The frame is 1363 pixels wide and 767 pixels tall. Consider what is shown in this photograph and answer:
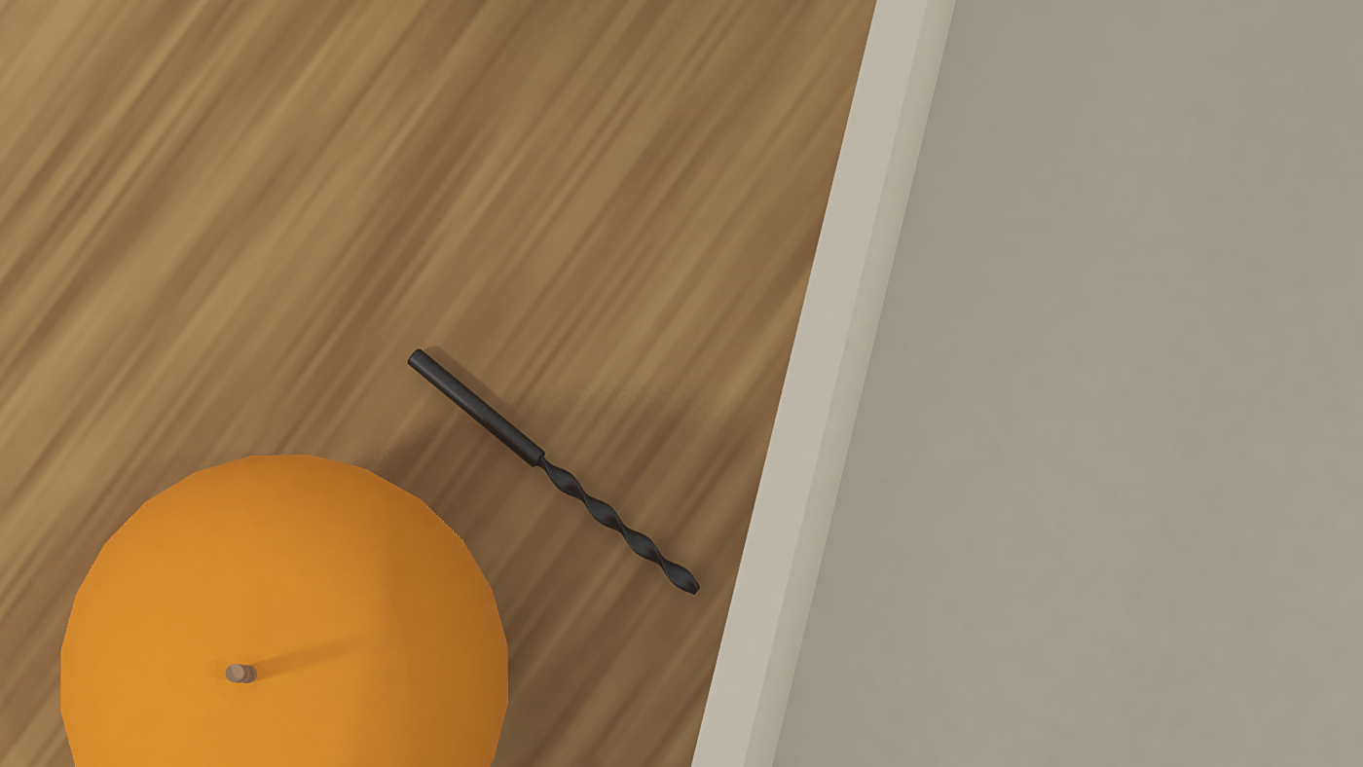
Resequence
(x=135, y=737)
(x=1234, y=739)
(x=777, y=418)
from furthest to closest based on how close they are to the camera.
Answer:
(x=1234, y=739)
(x=135, y=737)
(x=777, y=418)

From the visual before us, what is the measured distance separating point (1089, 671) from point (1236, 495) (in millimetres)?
35

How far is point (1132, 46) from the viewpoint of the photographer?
1.676 feet

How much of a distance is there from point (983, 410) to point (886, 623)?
36 mm

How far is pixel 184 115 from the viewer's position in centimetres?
52.0

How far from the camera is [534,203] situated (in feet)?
1.693

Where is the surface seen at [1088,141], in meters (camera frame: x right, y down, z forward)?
(0.064, -0.038, 0.510)

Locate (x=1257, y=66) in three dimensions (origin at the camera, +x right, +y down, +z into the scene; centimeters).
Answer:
(9.0, -5.0, 51.0)

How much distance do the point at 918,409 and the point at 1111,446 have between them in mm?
30

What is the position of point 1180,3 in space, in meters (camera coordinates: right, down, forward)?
(0.078, -0.060, 0.511)

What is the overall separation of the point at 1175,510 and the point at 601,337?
94mm

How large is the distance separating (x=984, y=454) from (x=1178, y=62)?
0.069 m

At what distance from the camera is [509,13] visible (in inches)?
20.45

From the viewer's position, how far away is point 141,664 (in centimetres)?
45.3

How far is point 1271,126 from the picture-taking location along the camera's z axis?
508 mm

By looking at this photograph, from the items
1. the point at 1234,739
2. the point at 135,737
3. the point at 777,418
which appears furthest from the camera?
the point at 1234,739

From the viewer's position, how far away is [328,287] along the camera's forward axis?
0.516 metres

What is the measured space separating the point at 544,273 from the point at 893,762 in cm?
9.4

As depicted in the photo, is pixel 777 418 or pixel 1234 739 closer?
pixel 777 418

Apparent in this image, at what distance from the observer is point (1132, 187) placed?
509mm

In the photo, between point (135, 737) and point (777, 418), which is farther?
point (135, 737)

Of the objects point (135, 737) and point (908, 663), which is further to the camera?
point (908, 663)

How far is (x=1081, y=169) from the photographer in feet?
1.671
